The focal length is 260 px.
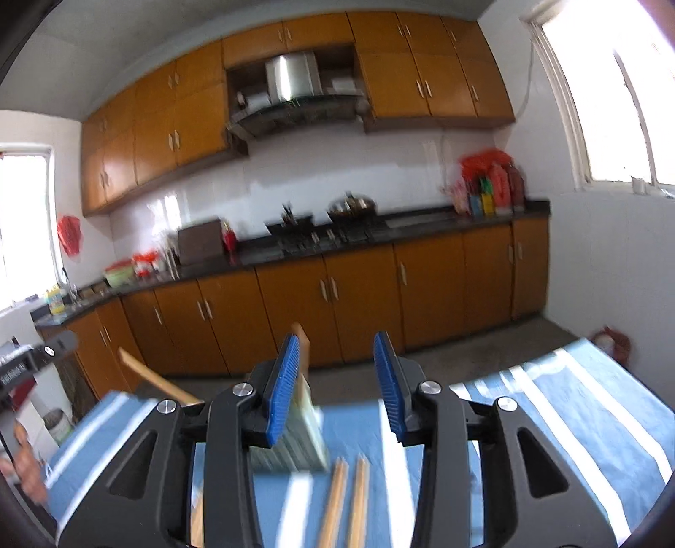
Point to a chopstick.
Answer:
(302, 354)

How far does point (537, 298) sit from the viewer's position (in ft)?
4.621

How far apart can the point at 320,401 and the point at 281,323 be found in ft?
1.561

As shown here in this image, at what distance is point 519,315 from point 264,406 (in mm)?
1870

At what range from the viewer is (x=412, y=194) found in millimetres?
1778

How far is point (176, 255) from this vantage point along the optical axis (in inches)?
70.92

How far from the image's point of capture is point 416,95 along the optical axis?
128.7cm

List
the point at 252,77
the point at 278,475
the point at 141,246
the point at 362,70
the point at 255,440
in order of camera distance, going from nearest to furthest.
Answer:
the point at 255,440, the point at 278,475, the point at 362,70, the point at 252,77, the point at 141,246

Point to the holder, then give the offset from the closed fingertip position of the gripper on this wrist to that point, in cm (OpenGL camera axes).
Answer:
[291, 443], offset (-5.6, -16.7, -13.4)

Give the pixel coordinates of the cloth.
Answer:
(549,401)

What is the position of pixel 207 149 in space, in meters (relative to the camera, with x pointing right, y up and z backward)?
(-0.803, 0.770, -1.342)

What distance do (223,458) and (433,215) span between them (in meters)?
1.948

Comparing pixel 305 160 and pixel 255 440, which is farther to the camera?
pixel 305 160

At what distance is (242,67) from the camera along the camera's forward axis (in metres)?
1.238

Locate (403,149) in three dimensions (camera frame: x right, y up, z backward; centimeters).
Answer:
(48.3, 90.5, -169.9)

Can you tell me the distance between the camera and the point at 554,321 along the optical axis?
4.415 feet

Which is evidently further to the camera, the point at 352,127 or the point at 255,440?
the point at 352,127

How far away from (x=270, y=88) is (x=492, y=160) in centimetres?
158.5

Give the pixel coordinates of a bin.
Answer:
[57, 424]

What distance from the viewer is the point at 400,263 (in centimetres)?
133.9

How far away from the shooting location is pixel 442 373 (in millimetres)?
1266
